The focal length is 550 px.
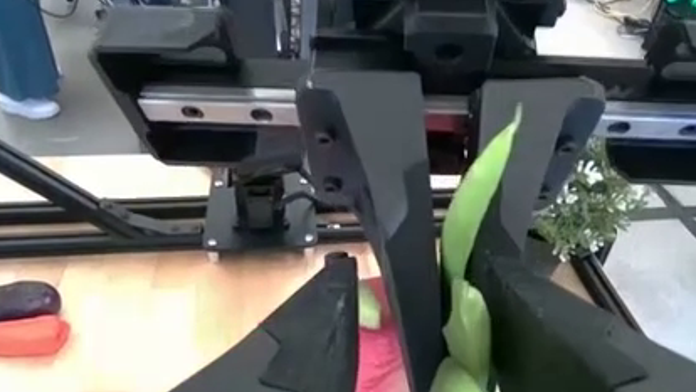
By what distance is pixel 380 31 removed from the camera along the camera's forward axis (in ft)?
0.488

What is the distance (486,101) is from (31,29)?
7.240 ft

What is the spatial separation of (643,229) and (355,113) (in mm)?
2119

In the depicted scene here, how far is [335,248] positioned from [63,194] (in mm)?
291

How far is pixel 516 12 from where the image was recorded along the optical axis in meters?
0.156

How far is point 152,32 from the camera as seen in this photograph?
15.3cm

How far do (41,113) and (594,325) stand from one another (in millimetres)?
2400

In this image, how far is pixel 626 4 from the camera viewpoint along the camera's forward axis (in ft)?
12.734

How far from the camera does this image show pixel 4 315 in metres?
0.508

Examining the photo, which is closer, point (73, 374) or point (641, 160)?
point (641, 160)

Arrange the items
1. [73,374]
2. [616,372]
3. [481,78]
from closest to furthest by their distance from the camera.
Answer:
[616,372], [481,78], [73,374]

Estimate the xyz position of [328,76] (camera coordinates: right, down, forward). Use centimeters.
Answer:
(-0.5, -3.0, 13.6)

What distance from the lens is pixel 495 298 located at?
0.100m

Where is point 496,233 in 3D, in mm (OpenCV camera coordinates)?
(33, 8, 120)

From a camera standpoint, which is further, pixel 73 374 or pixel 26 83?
pixel 26 83

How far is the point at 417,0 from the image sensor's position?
0.143 metres

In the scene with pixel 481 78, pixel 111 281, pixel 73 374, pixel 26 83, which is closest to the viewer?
pixel 481 78

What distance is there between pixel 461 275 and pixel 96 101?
8.017 feet

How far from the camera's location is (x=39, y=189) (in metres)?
0.549

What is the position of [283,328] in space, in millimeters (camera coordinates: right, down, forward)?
(-8, 18, 73)

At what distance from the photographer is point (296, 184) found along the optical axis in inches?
25.17

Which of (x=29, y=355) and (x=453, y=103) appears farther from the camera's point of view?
(x=29, y=355)

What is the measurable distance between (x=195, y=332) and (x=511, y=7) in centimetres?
46.7
